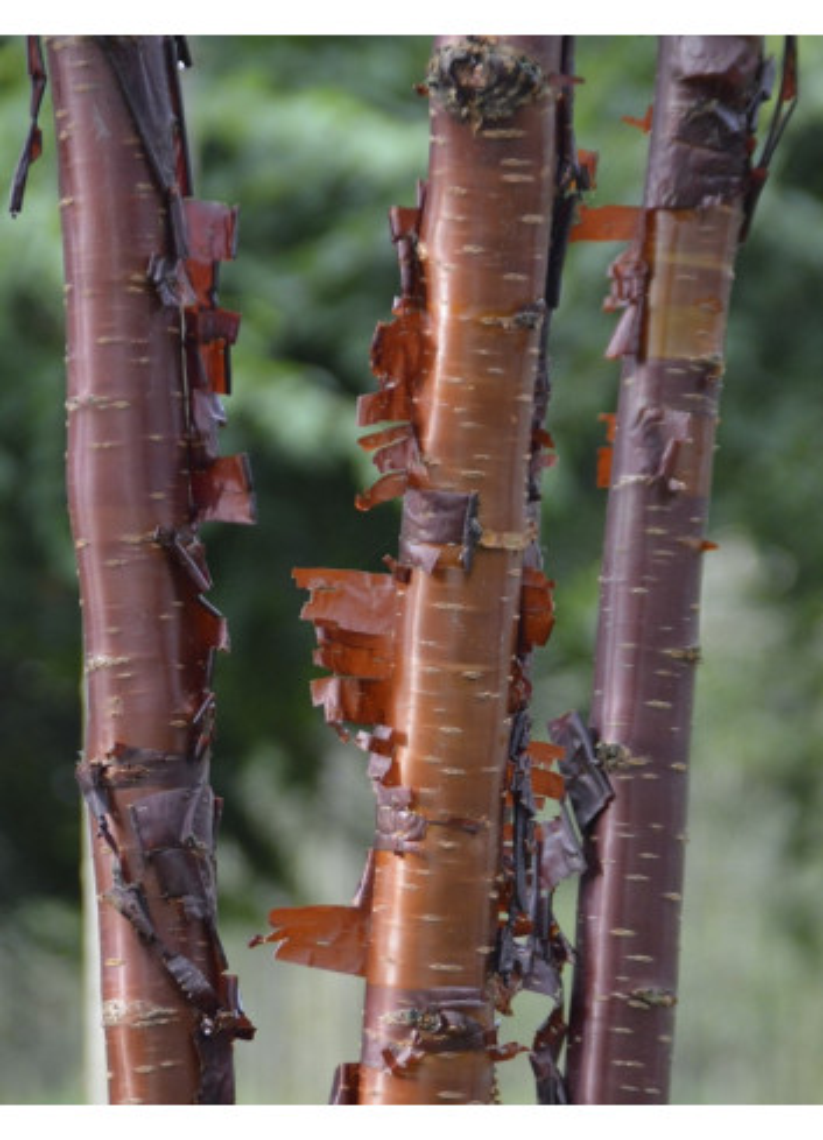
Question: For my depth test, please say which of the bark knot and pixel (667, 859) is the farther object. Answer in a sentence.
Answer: That's pixel (667, 859).

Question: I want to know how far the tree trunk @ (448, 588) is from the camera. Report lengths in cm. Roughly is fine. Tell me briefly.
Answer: 132 cm or so.

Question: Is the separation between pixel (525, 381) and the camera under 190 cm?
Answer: Yes.

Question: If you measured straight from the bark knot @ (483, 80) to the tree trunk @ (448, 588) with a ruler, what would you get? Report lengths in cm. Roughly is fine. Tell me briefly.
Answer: Somewhere around 26 cm.

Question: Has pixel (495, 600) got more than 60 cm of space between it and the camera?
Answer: Yes.

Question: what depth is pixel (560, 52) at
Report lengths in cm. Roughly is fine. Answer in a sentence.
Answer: I'd estimate 131 cm.

